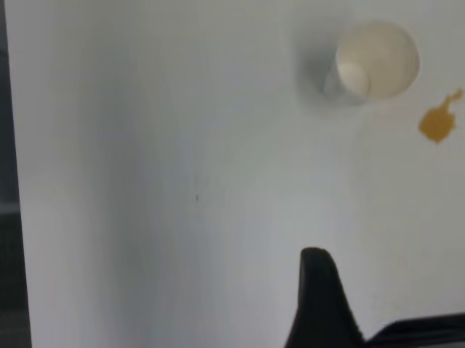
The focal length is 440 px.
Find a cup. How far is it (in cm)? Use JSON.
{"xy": [375, 67], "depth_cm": 56.9}
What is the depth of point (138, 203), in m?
0.561
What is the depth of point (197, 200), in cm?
56.4
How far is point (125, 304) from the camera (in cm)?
55.2
